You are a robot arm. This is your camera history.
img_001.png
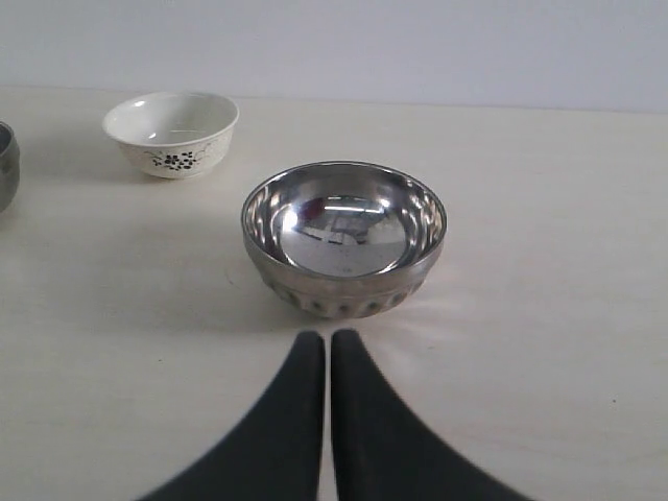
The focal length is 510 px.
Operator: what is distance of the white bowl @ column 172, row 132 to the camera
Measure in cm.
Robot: Around 55.6 centimetres
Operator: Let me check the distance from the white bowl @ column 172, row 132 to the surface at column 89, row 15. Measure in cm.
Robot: Around 21.7 centimetres
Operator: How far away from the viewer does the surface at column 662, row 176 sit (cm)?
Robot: Around 52.3 centimetres
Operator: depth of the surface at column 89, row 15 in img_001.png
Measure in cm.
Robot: Around 63.6 centimetres
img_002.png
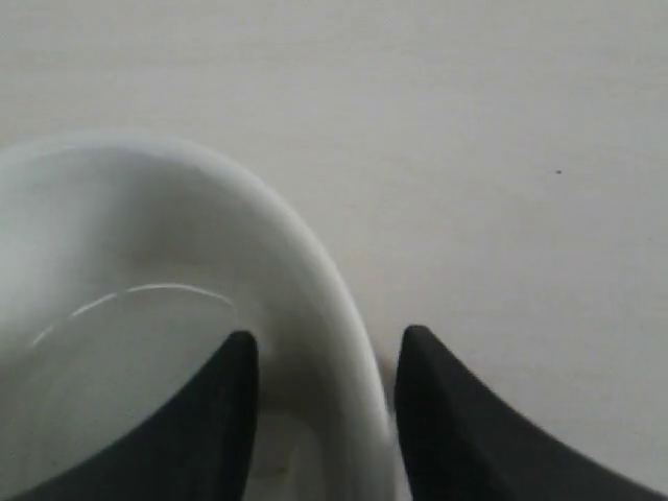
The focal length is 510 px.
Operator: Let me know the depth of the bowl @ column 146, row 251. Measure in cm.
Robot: Around 13.5 centimetres
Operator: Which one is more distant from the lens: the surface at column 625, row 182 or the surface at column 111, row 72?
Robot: The surface at column 111, row 72
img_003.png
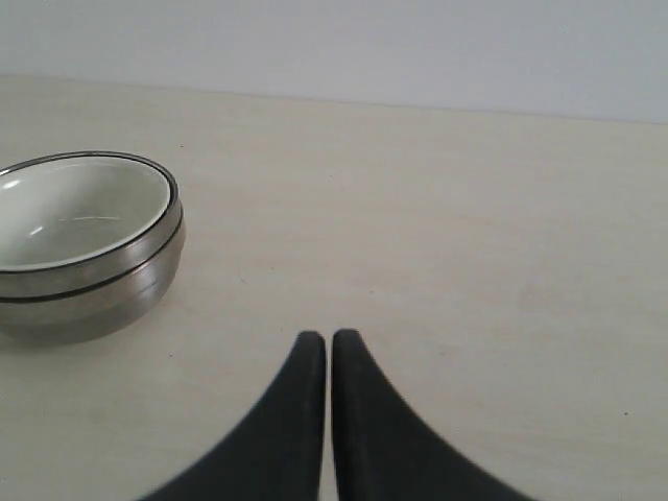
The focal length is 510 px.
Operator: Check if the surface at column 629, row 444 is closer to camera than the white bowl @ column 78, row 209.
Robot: Yes
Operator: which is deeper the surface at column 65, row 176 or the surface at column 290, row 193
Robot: The surface at column 290, row 193
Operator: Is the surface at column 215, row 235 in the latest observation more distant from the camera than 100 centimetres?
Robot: No
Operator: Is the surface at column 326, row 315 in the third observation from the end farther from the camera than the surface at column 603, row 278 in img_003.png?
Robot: No
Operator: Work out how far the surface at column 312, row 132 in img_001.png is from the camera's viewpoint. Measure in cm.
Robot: Around 59.7 centimetres
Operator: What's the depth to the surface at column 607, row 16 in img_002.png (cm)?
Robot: Around 15.6 centimetres
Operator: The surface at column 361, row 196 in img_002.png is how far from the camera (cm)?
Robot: Around 15.4 centimetres
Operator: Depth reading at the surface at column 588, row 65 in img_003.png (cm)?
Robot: Around 59.8 centimetres
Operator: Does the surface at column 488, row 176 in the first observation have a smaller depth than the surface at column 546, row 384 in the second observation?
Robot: No
